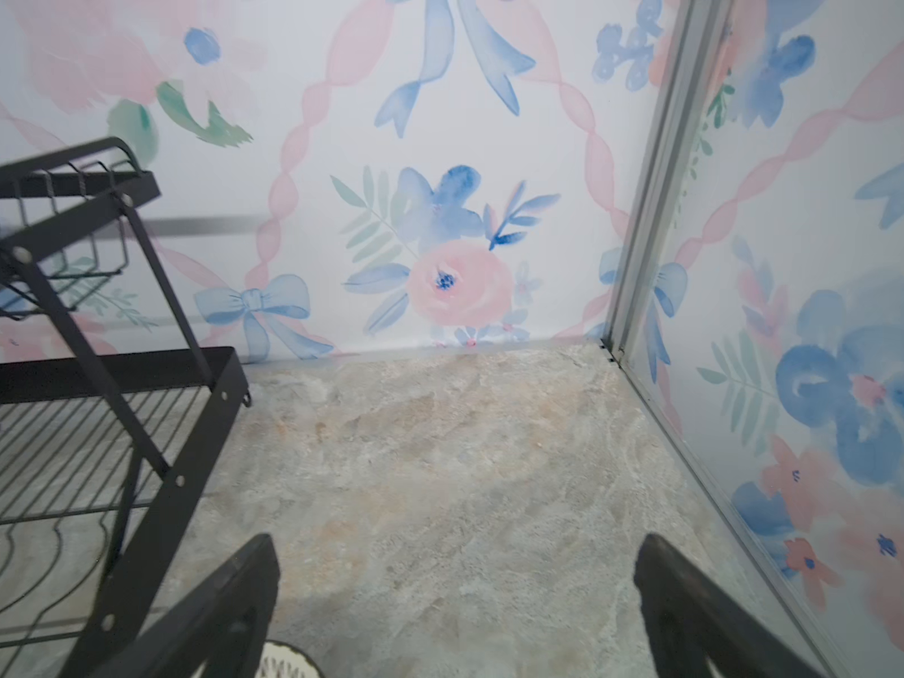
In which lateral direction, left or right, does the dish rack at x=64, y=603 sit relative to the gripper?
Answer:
Left.
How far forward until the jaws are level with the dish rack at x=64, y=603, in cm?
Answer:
~11.0 centimeters.
